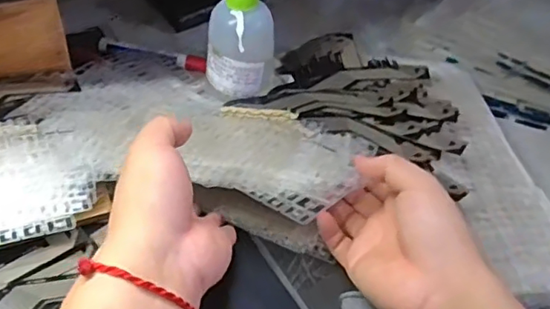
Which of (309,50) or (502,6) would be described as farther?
(502,6)

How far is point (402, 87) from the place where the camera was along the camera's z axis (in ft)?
1.718

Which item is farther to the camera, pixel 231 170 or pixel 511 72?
pixel 511 72

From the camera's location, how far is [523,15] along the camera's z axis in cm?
68.7

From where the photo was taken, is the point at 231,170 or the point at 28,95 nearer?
the point at 231,170

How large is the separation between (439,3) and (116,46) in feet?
1.226

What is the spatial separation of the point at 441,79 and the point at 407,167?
18.8 centimetres

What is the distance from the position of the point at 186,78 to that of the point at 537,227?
0.332 m

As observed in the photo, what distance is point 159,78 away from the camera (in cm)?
55.5

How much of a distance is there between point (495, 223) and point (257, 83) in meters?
0.229

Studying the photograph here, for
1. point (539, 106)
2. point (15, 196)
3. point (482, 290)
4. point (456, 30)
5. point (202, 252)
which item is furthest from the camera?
point (456, 30)

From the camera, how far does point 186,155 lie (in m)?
0.447

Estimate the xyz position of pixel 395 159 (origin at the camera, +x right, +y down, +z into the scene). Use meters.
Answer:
(0.081, 0.003, 0.402)

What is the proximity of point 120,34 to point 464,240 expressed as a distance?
44.7cm

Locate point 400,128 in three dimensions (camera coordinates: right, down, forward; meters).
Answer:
(0.102, -0.022, 0.481)

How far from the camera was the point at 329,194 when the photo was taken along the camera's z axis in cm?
40.5

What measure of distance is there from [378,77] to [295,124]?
0.369 feet

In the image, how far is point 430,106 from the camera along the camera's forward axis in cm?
50.1

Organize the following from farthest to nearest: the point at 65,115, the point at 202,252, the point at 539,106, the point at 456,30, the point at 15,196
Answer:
the point at 456,30
the point at 539,106
the point at 65,115
the point at 15,196
the point at 202,252

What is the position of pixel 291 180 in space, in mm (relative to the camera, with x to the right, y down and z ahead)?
(11, 19, 419)

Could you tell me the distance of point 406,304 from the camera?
36.1 centimetres

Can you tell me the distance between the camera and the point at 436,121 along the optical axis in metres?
0.488

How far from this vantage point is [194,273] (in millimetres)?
298
